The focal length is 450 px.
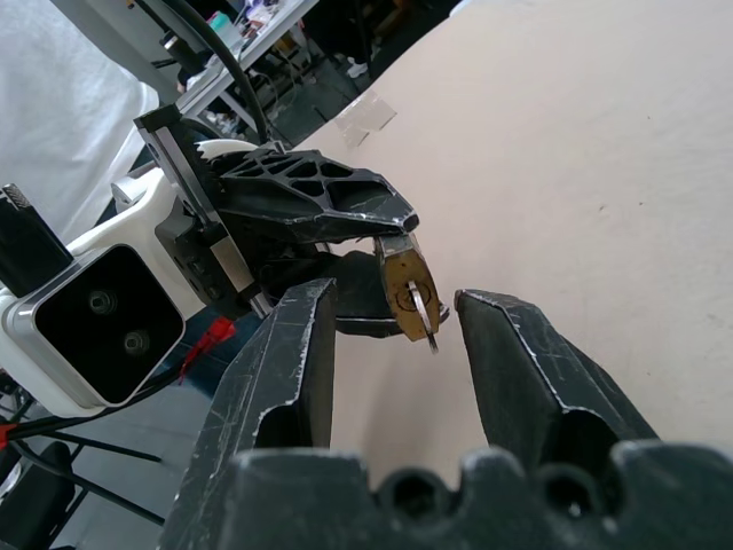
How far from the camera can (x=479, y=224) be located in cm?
27.5

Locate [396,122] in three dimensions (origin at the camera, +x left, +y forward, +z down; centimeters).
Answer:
(-3.5, 43.4, -14.8)

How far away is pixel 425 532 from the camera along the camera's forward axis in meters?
0.050

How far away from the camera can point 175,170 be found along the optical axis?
14.3cm

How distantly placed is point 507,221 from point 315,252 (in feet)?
0.458

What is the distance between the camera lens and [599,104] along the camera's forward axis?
10.72 inches

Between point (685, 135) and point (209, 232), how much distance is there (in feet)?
0.749

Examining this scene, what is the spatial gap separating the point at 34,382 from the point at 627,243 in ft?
0.773

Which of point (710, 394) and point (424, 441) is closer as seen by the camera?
point (710, 394)

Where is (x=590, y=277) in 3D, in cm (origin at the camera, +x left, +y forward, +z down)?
(-10.6, 20.7, 0.1)

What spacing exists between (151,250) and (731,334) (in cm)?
21.3

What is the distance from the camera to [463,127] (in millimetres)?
354

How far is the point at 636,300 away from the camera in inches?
7.34

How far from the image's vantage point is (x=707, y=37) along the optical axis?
0.824 ft

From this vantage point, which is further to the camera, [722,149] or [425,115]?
[425,115]

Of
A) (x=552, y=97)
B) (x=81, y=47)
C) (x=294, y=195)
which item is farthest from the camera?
(x=81, y=47)

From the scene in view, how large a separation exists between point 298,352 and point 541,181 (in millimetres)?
236

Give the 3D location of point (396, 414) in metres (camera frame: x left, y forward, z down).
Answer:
(-0.018, 0.225, 0.069)

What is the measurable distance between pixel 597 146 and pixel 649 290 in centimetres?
10.5

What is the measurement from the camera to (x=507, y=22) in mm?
418

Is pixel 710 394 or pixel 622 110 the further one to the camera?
pixel 622 110

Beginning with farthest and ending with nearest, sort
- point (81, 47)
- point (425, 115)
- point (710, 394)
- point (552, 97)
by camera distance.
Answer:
point (81, 47), point (425, 115), point (552, 97), point (710, 394)

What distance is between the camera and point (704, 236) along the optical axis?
0.184 m
